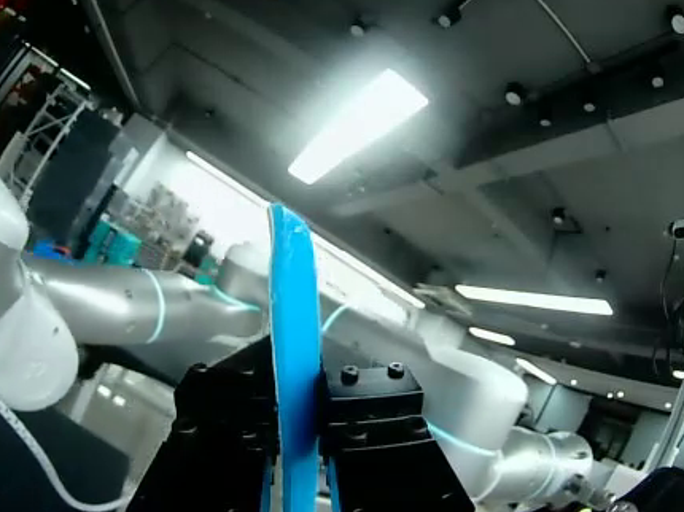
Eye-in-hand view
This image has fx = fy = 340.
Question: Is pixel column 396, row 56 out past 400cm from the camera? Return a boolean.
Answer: False

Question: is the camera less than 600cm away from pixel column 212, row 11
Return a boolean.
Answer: True

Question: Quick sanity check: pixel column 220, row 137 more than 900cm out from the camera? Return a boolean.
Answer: False

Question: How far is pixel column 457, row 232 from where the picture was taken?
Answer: 389cm

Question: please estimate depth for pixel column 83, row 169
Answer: 149cm

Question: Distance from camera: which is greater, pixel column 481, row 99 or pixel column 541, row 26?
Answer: Pixel column 481, row 99

